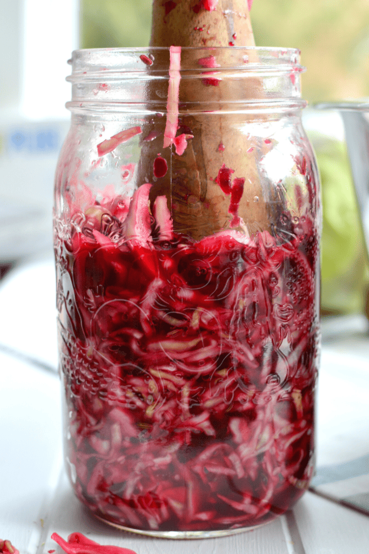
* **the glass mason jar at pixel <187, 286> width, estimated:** 9.3 cm.
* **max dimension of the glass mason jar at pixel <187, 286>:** 17.3 cm.
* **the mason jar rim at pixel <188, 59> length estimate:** 8.2 cm.
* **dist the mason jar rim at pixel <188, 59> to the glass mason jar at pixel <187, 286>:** 7.9 cm.
